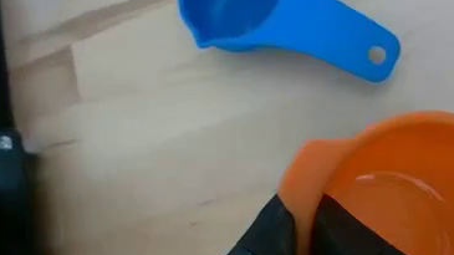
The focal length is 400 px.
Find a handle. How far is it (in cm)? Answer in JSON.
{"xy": [312, 26], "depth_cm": 21.3}
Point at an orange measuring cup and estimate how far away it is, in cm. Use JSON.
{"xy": [432, 177], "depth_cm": 12.8}
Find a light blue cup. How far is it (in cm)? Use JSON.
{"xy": [251, 5], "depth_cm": 25.6}
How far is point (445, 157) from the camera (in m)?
0.121
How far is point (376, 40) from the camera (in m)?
0.212
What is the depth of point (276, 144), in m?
0.244
